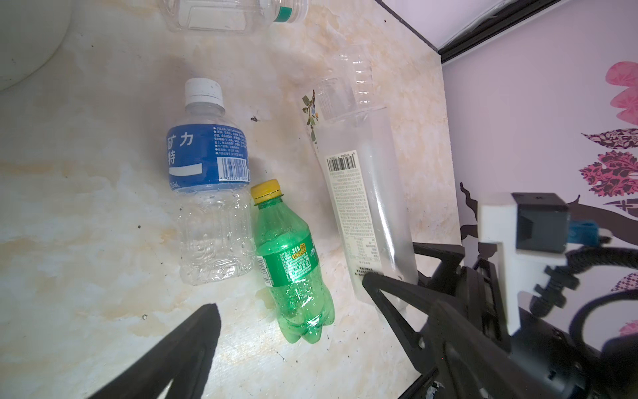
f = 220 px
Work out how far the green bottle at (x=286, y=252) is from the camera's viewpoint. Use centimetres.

Around 21.4 centimetres.

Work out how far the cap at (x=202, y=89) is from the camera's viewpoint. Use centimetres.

Around 19.2 centimetres.

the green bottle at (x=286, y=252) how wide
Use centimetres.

I'd put it at 5.8 centimetres.

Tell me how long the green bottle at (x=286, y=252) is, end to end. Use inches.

Probably 6.5 inches.

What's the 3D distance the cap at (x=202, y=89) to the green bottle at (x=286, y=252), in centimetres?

It comes to 15.6 centimetres.

